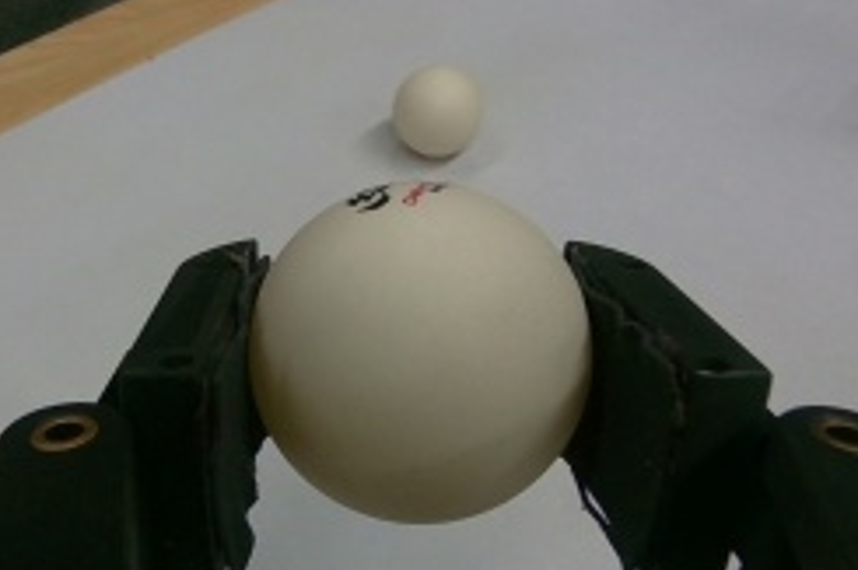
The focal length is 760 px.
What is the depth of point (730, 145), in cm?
35.9
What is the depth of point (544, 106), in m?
0.379
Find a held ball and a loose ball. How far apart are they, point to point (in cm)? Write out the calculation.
Held ball: at (421, 351), depth ≈ 6.9 cm
Loose ball: at (432, 106), depth ≈ 32.9 cm
Offset across the image ≈ 8.8 cm
Depth offset = 32.9 - 6.9 = 26.0 cm
Straight-line distance = √(offset across the image² + depth offset²) = √(8.8² + 26.0²) = 27.4 cm
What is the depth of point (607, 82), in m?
0.392
